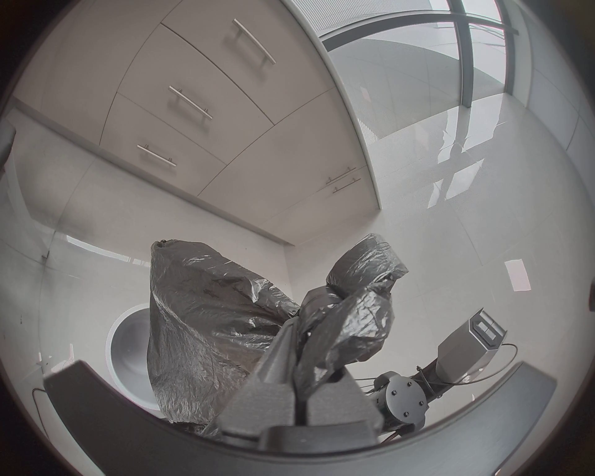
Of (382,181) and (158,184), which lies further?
(382,181)

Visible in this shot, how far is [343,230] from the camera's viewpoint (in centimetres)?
105.6

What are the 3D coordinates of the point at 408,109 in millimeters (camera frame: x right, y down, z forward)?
(833, -970, 842)

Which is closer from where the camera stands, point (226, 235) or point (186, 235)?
point (186, 235)

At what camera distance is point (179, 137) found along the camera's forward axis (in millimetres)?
378

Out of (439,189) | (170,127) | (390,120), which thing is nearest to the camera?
(170,127)

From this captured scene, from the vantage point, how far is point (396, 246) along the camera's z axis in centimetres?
83.4

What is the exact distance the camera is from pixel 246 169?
0.557 m

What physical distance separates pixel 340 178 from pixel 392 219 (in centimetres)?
45.9

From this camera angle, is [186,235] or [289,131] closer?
[289,131]

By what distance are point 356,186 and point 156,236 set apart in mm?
908

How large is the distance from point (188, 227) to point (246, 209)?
0.946ft

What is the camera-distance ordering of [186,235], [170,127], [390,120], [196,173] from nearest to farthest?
[170,127] < [196,173] < [186,235] < [390,120]

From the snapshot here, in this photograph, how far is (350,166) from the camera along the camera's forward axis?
63.2 cm

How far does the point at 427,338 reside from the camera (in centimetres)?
59.0

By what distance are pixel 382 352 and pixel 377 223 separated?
0.750 metres

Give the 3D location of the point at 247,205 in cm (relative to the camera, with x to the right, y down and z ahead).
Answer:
(-23.6, -15.9, 73.6)

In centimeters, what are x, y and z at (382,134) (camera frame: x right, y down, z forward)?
(68.9, -83.6, 106.2)

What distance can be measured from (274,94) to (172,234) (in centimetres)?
62.9

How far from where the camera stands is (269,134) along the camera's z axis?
1.492 feet

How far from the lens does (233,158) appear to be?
0.502 m

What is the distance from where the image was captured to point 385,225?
90.1 cm

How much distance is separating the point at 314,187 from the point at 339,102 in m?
0.374
